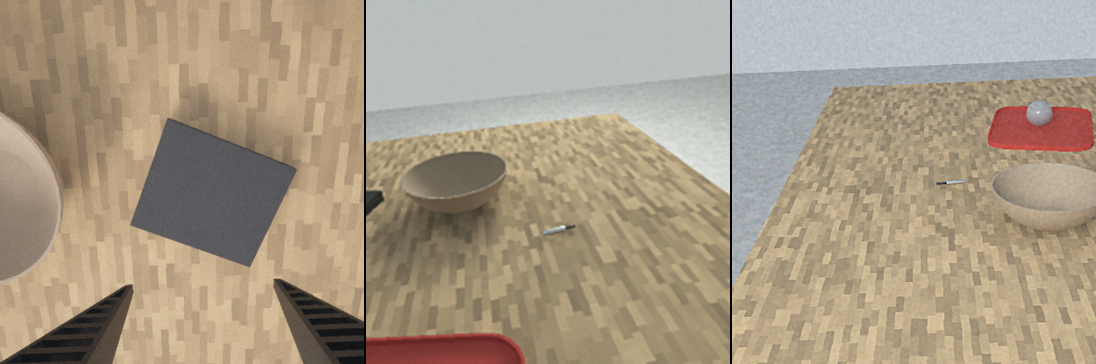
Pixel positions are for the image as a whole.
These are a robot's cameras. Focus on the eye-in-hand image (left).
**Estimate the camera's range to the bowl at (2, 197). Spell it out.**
thirty-two centimetres

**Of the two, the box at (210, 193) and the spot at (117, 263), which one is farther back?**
the spot at (117, 263)

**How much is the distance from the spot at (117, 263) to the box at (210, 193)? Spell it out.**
fifteen centimetres

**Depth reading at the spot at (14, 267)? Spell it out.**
twenty-nine centimetres

